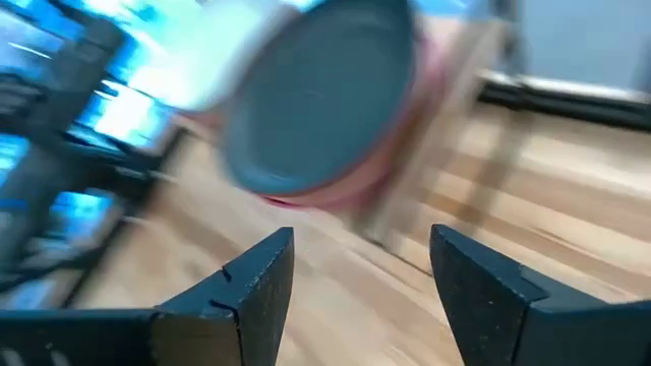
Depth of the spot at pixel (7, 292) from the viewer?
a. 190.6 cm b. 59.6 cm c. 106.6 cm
b. 59.6 cm
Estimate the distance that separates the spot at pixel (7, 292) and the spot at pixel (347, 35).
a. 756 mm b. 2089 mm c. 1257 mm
a. 756 mm
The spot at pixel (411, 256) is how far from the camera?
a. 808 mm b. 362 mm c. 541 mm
b. 362 mm
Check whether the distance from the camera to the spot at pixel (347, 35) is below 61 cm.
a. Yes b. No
a. Yes
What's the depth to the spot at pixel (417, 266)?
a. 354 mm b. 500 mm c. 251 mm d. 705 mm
a. 354 mm
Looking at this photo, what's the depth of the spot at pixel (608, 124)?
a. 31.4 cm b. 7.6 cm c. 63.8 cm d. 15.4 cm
a. 31.4 cm
